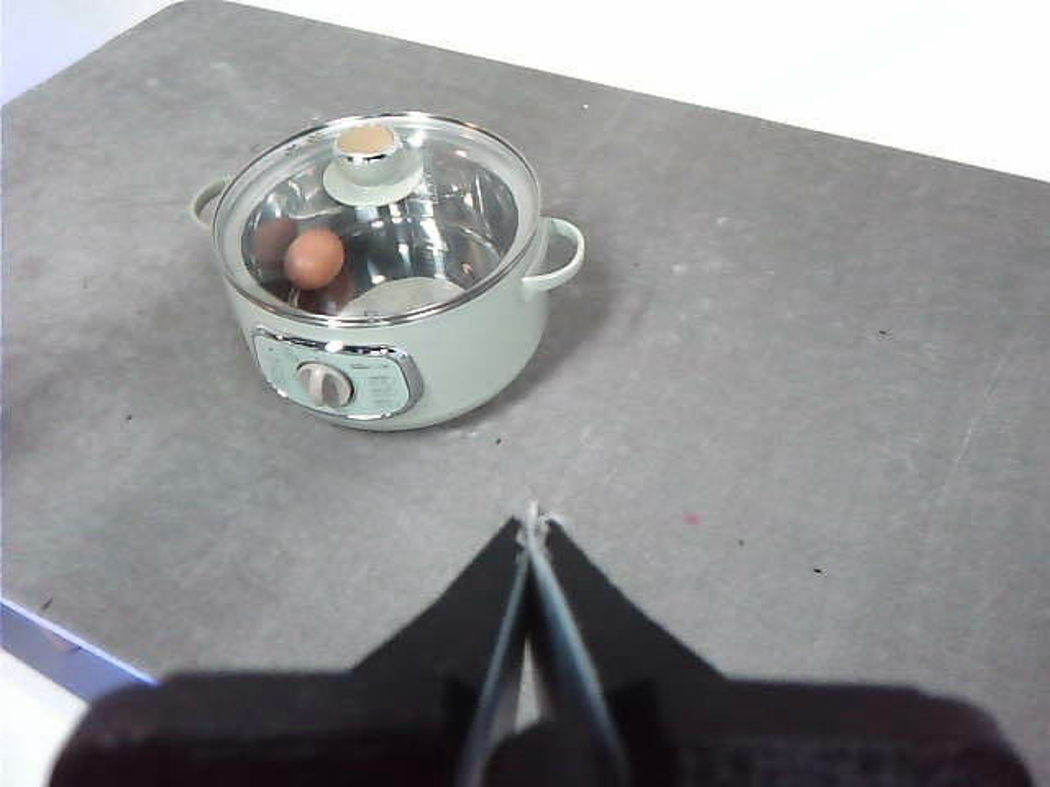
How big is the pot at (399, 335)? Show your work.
Real span ≈ 23.4 cm
Edge pixels: (247, 340), (539, 194)
Span in the image = √((539 − 247)² + (340 − 194)²) = 326 px
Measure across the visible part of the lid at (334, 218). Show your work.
Real span ≈ 23.5 cm
Edge pixels: (215, 218), (537, 218)
Span in the image = 537 − 215 = 322 px
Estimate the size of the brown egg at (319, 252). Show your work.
Real span ≈ 5.1 cm
Edge pixels: (291, 281), (336, 236)
Span in the image = √((336 − 291)² + (281 − 236)²) = 64 px
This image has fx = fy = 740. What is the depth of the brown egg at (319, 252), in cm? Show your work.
Distance from the camera = focal length × real span / span in the image = 740 × 5.1 / 64 = 59.0 cm
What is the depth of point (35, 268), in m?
0.701
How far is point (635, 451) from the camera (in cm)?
56.7
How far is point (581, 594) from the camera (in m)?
0.098
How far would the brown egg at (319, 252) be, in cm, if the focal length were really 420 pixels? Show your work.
Distance from the camera = focal length × real span / span in the image = 420 × 5.1 / 64 = 33.5 cm
